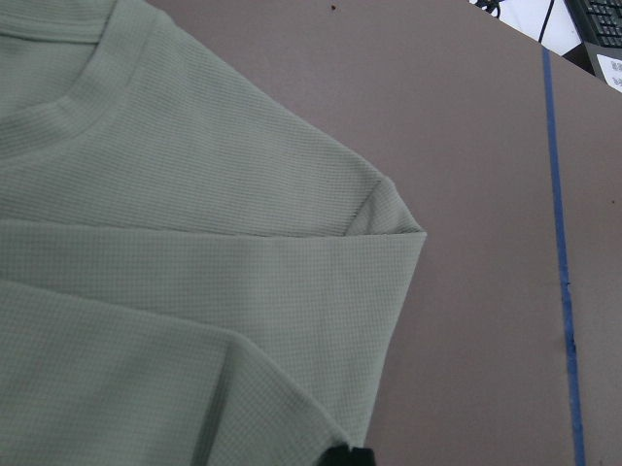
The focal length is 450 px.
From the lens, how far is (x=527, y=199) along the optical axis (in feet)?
1.115

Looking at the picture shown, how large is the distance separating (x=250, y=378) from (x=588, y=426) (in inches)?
9.92

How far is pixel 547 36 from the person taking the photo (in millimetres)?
632

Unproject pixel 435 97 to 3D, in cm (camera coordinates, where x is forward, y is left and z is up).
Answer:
(32.5, -8.9, 9.7)

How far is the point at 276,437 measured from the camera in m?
0.166

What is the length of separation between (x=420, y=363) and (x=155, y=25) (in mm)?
232

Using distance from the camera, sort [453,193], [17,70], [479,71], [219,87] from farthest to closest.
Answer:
[479,71], [453,193], [219,87], [17,70]

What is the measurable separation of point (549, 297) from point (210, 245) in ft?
0.807

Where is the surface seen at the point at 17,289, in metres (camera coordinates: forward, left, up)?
(0.174, 0.114, -0.023)

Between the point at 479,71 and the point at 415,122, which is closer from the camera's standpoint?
the point at 415,122

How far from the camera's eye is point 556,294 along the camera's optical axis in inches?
12.78

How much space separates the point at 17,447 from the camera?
0.526 feet

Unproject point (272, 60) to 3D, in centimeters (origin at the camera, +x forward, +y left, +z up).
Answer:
(26.7, 2.4, 10.2)

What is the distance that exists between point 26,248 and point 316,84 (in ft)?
0.593

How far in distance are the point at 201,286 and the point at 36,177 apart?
8.3 cm

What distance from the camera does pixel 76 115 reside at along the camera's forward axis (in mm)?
204

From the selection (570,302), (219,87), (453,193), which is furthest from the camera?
(570,302)

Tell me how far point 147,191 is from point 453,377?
0.647ft

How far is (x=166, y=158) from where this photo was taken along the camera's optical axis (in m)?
0.218

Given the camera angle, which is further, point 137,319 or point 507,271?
point 507,271

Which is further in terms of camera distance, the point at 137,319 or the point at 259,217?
the point at 259,217

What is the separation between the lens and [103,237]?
192 millimetres

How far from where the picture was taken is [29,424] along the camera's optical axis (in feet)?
0.538
